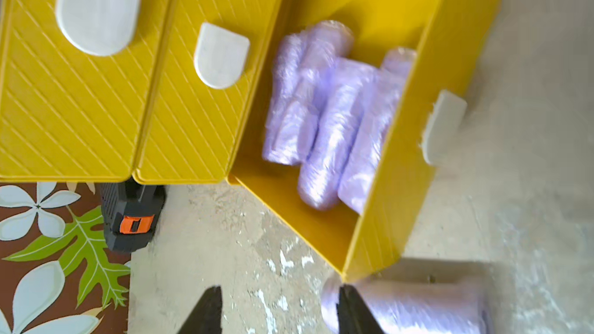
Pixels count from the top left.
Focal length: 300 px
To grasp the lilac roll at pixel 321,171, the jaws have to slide right.
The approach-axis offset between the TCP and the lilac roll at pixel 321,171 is five inches.
